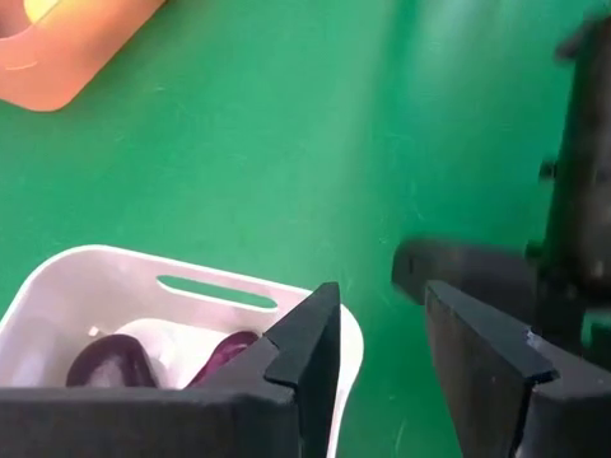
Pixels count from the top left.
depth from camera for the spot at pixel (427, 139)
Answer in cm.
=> It's roughly 33.9 cm from the lens.
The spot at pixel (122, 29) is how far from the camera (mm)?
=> The spot at pixel (122, 29) sits about 339 mm away.
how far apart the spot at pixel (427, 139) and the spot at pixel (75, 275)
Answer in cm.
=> Close to 27.0 cm.
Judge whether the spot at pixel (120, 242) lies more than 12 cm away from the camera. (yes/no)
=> yes
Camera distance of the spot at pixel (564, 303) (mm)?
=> About 166 mm.
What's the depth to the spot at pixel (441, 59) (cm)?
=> Somewhere near 39.0 cm.
